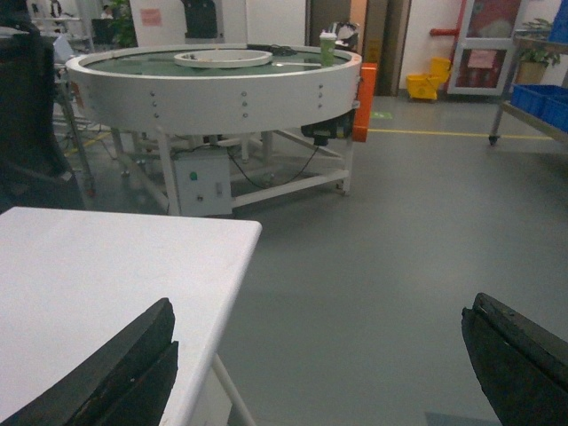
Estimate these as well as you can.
Of the two, the point at (21, 345) and the point at (359, 103), which is closest to the camera?
The point at (21, 345).
4 cm: is the point at (73, 374) farther than that from the camera?
Yes.
How far is the point at (73, 374) from the point at (21, 345)?
~43.9 cm.
Determine whether the point at (485, 382) is positioned farther from the camera than the point at (69, 271).
No.
Which sits in front relative to the camera, the point at (127, 295) or the point at (47, 70)?
The point at (127, 295).
Could you tell me how far apart the point at (47, 70) and the point at (69, 271) really are?
~104.5 cm.
